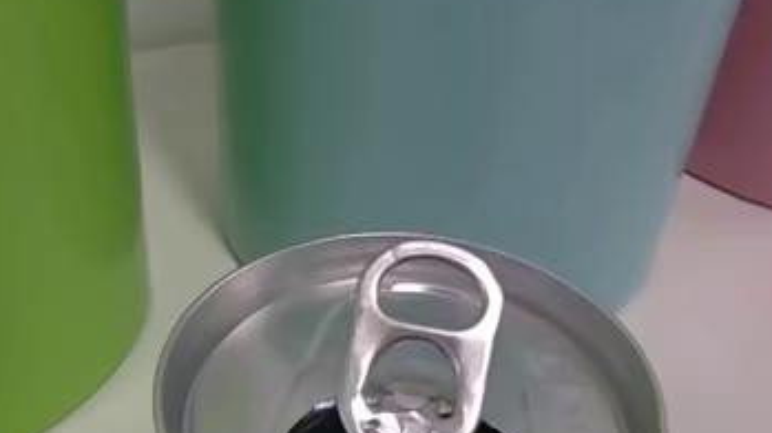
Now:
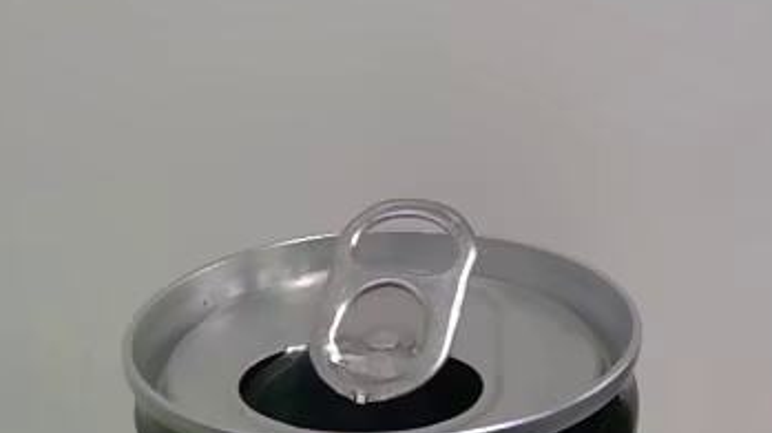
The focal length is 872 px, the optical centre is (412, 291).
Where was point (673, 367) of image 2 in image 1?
out of view
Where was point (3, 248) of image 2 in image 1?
out of view
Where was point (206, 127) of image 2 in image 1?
out of view
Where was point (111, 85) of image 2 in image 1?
out of view
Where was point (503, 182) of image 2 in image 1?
out of view
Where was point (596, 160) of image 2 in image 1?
out of view
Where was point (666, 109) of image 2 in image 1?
out of view
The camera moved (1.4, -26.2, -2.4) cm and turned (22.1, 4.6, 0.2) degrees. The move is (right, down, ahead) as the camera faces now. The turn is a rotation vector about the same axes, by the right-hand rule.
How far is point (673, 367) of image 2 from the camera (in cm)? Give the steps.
In image 1: out of view, so can't triangulate
Depth by eye ≈ 58.2 cm
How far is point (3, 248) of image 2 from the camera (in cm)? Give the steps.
In image 1: out of view, so can't triangulate
Depth by eye ≈ 33.6 cm
